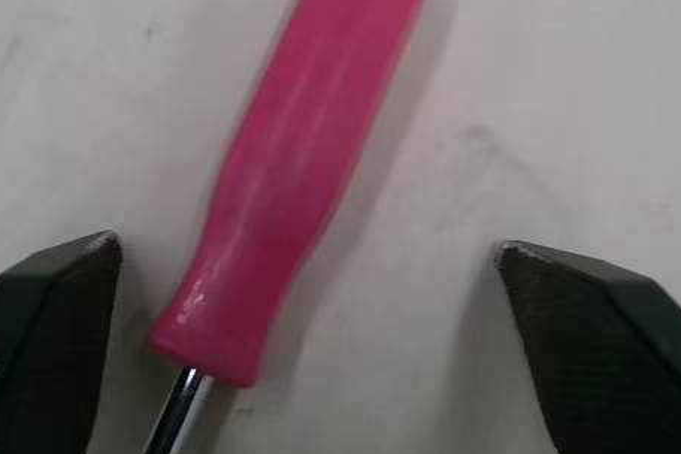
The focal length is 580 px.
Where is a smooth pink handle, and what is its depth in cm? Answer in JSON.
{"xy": [299, 142], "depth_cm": 8.9}
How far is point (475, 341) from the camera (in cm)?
9.7
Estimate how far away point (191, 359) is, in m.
0.084
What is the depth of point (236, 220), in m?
0.086
